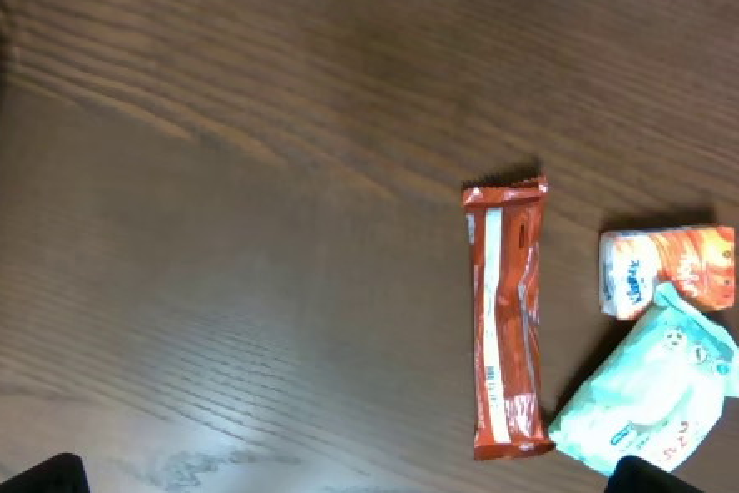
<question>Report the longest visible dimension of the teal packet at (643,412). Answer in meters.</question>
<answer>approximately 0.114 meters</answer>
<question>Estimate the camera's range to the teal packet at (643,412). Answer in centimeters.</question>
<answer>approximately 32.7 centimeters</answer>
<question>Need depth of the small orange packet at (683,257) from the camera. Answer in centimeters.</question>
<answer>approximately 32.6 centimeters</answer>
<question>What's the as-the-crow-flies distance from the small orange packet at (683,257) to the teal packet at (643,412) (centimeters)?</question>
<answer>approximately 9.7 centimeters</answer>
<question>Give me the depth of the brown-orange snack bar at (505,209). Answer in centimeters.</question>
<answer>approximately 33.7 centimeters</answer>
